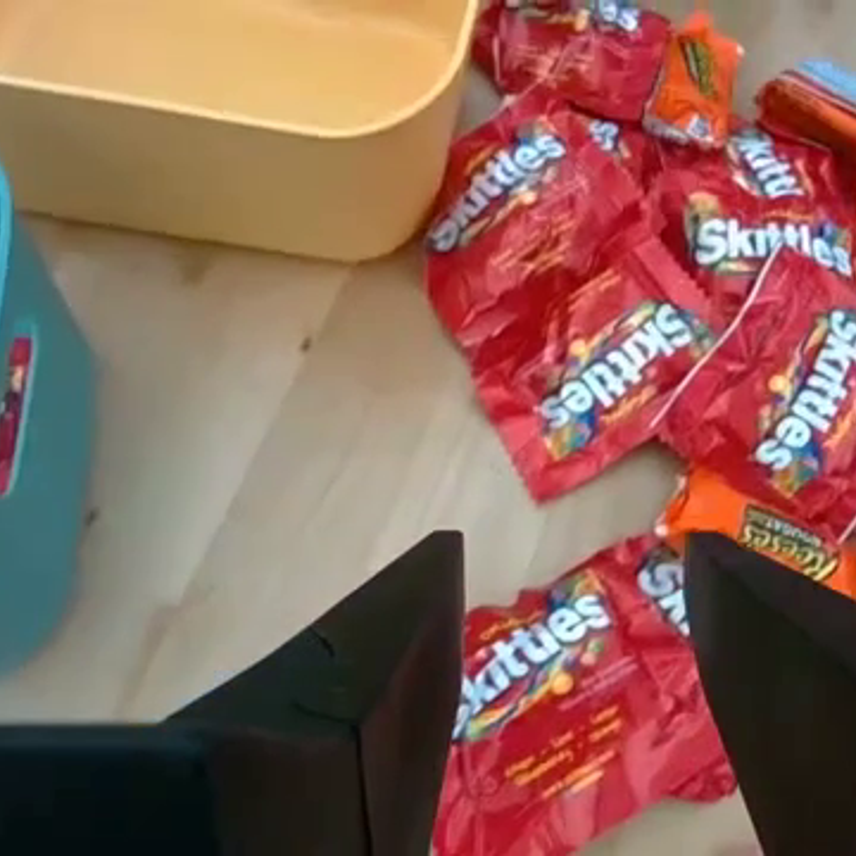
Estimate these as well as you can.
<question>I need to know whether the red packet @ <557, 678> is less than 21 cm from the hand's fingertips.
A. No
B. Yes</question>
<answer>B</answer>
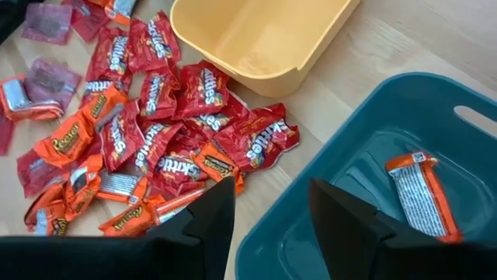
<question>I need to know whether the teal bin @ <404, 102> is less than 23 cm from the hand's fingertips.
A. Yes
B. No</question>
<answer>A</answer>
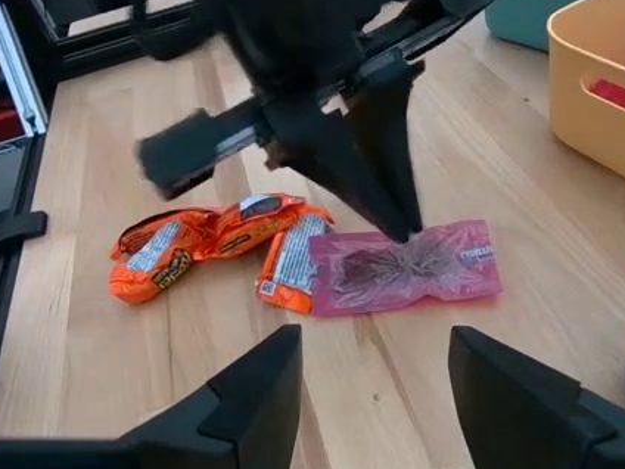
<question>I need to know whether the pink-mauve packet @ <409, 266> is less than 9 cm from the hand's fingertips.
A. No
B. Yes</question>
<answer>A</answer>
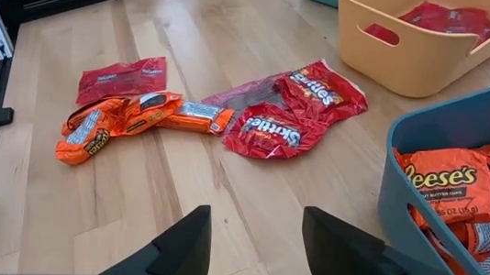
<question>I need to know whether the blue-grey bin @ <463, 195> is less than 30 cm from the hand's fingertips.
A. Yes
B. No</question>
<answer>A</answer>
